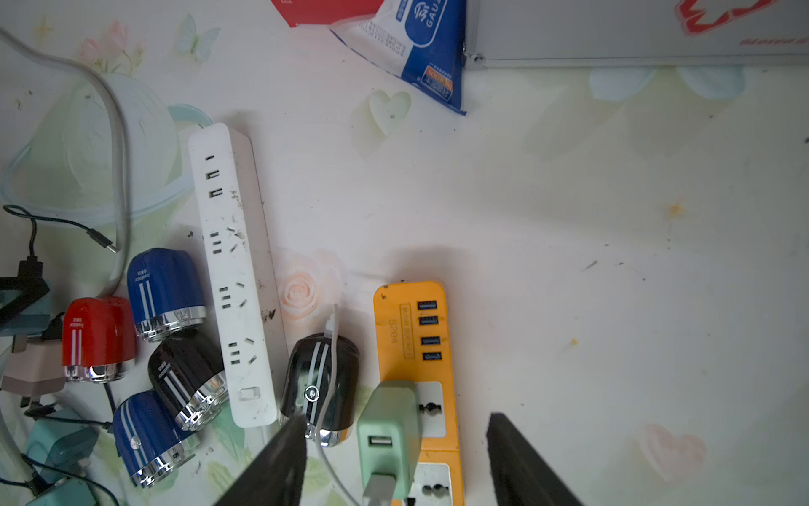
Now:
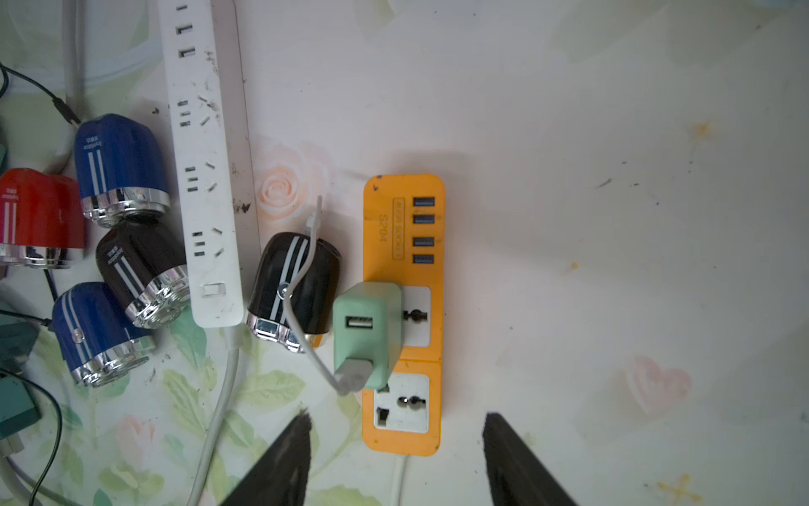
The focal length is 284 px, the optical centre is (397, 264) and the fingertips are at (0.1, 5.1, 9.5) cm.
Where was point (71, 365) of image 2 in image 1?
[130, 470]
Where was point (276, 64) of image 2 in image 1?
[289, 187]
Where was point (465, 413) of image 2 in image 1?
[486, 488]
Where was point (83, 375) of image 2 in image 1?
[140, 479]
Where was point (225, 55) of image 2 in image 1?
[247, 191]
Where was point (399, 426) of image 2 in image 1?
out of view
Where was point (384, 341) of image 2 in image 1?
[403, 455]
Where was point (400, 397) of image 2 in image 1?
[424, 486]
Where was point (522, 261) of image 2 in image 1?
[524, 342]
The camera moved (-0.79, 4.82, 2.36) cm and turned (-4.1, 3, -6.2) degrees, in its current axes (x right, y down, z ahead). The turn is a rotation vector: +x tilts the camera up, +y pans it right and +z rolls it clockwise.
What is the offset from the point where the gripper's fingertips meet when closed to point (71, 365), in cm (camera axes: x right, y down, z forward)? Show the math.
In image 1: (130, 470)
Lens distortion: small, but non-square pixels can throw off triangulation
Depth ~ 20.9 cm
Right of the camera ~ -24.1 cm
Down from the camera ~ 7.0 cm
From the fingertips = (right, down, depth) - fingertips = (-24.1, 7.0, 20.9) - (0.1, 5.1, 9.5) = (-24.2, 1.9, 11.4) cm
Is that point where the fingertips would close? no
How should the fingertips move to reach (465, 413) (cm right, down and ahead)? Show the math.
In image 1: (486, 488)
Lens distortion: small, but non-square pixels can throw off triangulation
Depth ~ 20.1 cm
Right of the camera ~ 4.9 cm
Down from the camera ~ 9.8 cm
From the fingertips = (right, down, depth) - fingertips = (4.9, 9.8, 20.1) - (0.1, 5.1, 9.5) = (4.8, 4.7, 10.6) cm
Is that point where the fingertips would close? no
